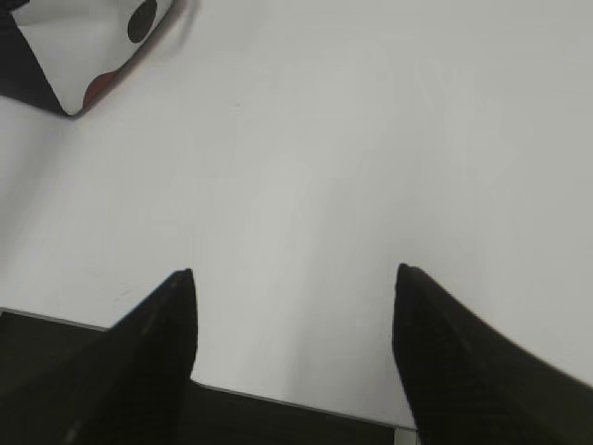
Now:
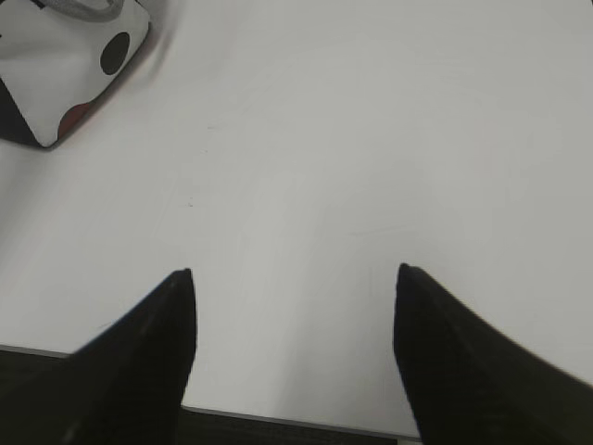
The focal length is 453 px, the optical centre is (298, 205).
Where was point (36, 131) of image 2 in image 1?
[62, 98]
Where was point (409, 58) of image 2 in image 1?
[443, 43]
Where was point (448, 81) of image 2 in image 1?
[482, 69]
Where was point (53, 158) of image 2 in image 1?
[77, 129]
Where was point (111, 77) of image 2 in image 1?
[137, 45]
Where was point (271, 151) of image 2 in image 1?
[296, 133]
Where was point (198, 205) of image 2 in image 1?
[220, 184]
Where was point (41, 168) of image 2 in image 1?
[65, 136]
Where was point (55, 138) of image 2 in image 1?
[80, 107]
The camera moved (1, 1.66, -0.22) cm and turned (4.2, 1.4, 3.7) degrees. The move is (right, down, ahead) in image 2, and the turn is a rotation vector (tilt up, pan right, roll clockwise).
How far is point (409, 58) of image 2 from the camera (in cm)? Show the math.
In image 1: (443, 43)
Lens distortion: small
With the camera's turn undone = (443, 43) rotated by (-4.2, -1.4, -3.7) degrees = (418, 72)
Disparity in y = 72 - 58 = 14 px
Pixels from centre = 72 - 205 = -133 px
Depth = (focal length * move down - pixels from centre * move ahead) / disparity = (453 * 1.66 - (-133) * (-0.22)) / 14 = (751.98 - 29.26) / 14 = 722.72 / 14 = 51.6 cm
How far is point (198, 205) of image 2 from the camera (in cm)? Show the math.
In image 1: (220, 184)
Lens distortion: small
With the camera's turn undone = (220, 184) rotated by (-4.2, -1.4, -3.7) degrees = (208, 223)
Disparity in y = 223 - 205 = 18 px
Pixels from centre = 223 - 205 = 18 px
Depth = (focal length * move down - pixels from centre * move ahead) / disparity = (453 * 1.66 - 18 * (-0.22)) / 18 = (751.98 - (-3.96)) / 18 = 755.94 / 18 = 42.0 cm
